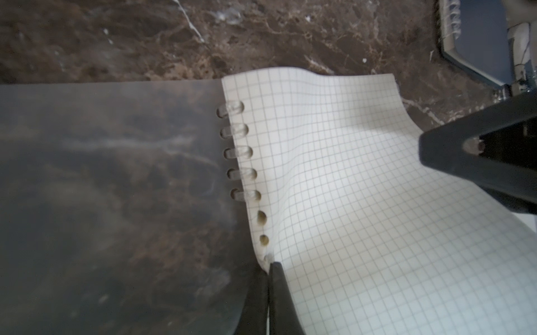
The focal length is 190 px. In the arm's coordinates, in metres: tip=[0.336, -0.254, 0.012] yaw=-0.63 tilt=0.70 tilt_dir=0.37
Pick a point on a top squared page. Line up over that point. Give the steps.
Top squared page: pixel (349, 203)
Spot straight below the gripper: (262, 268)
Gap right in the picture ≈ 0.050 m
Gap up in the picture ≈ 0.032 m
Picture right, in the arm's axes = (cos(yaw), sin(yaw)) = (cos(-0.63), sin(-0.63)) = (0.808, -0.589)
Picture up, in the arm's axes = (-sin(yaw), cos(yaw)) = (0.589, 0.808)
Move = gap right * picture right + gap up * picture up = 0.050 * (0.808, -0.589) + 0.032 * (0.589, 0.808) = (0.059, -0.004) m
Target = tip + move = (0.336, -0.254) + (0.059, -0.004) = (0.395, -0.258) m
Distance to move = sqrt(0.059^2 + (-0.004)^2) = 0.059 m
Lined up already (within 0.02 m)? 0.059 >= 0.02, so no
